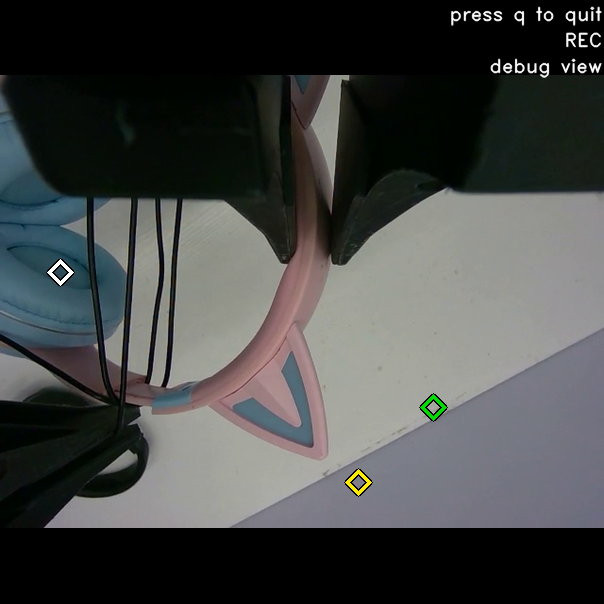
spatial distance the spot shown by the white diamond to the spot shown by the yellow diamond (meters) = 0.588
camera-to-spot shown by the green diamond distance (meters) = 0.621
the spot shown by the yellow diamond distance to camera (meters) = 0.624
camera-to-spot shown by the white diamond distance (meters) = 0.192
